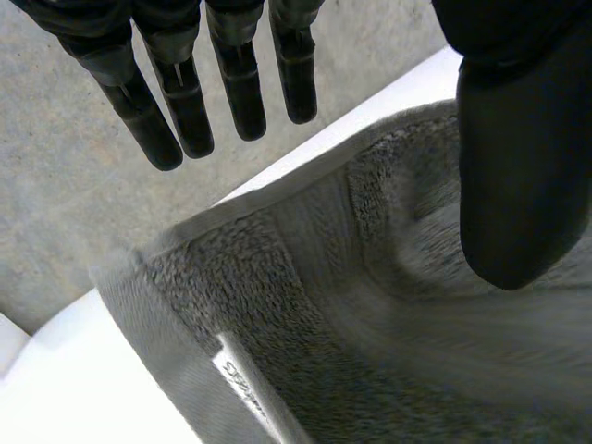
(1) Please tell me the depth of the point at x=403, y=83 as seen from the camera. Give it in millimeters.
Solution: 555
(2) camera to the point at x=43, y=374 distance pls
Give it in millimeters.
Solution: 374
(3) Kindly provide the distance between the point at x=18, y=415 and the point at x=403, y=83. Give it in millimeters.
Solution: 614
